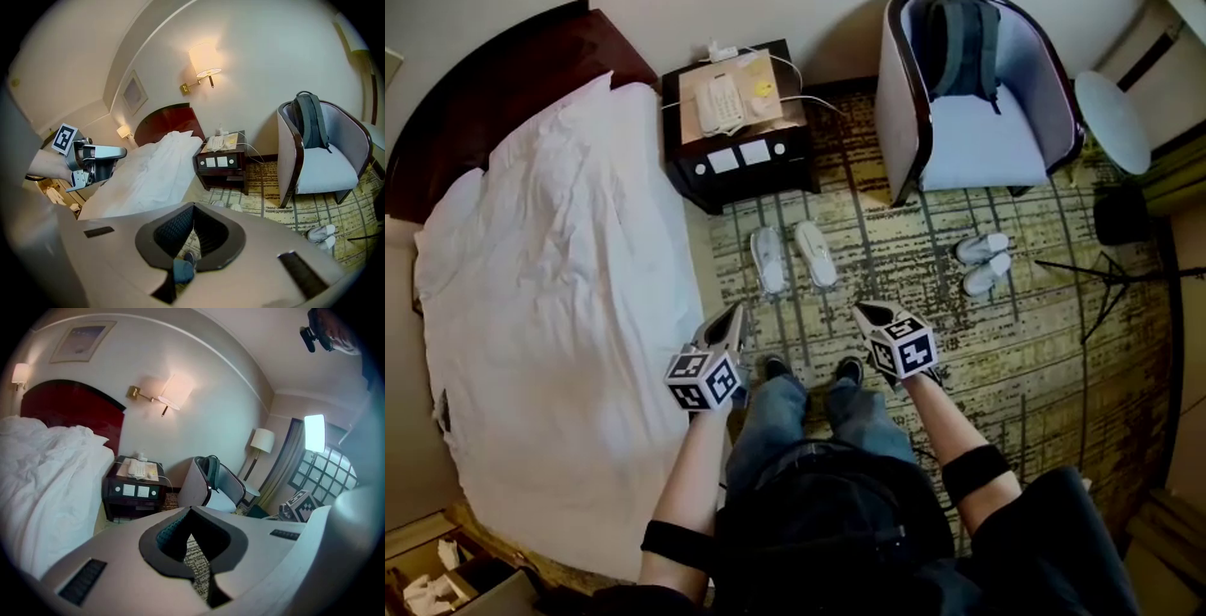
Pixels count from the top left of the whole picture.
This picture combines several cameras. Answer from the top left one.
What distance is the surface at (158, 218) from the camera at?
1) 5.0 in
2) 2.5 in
2)

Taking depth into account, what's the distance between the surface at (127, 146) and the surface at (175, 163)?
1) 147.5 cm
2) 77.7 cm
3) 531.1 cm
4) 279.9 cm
4)

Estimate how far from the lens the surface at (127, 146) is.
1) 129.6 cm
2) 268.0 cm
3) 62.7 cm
2)

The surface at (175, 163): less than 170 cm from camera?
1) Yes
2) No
1)

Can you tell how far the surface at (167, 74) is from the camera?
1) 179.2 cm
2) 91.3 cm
2)

